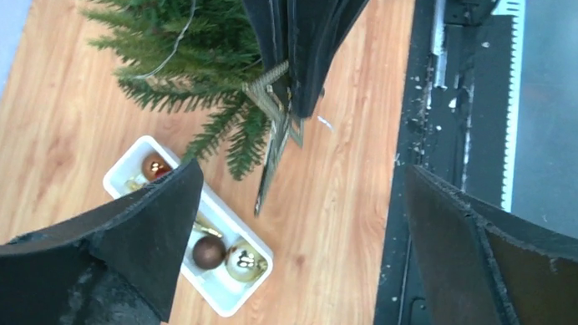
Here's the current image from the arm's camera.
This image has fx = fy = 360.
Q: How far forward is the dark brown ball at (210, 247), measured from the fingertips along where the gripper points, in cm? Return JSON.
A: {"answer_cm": 10.6}
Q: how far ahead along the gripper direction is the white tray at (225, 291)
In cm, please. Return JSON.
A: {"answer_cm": 5.8}
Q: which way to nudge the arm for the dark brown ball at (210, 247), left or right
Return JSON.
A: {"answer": "left"}
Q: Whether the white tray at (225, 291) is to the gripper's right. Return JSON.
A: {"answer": false}
